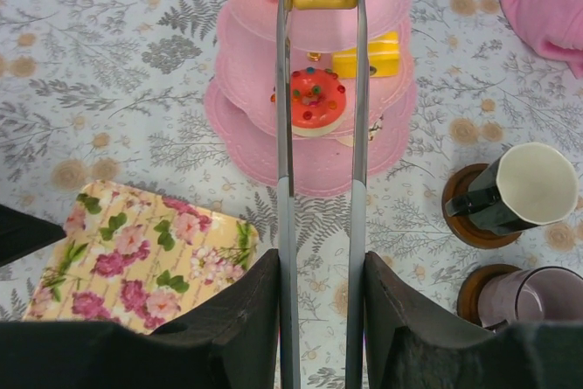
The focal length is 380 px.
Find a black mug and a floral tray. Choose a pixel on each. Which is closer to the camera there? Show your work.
Black mug: at (520, 197), depth ≈ 35.9 cm
Floral tray: at (152, 253), depth ≈ 42.9 cm
Comparison: 35.9 < 42.9
Answer: black mug
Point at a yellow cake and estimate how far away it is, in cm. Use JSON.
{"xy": [384, 50], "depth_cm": 35.4}
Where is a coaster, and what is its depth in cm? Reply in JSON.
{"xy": [483, 239], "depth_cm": 45.7}
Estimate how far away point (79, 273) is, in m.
0.418
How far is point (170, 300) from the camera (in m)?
0.418
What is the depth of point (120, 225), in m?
0.433
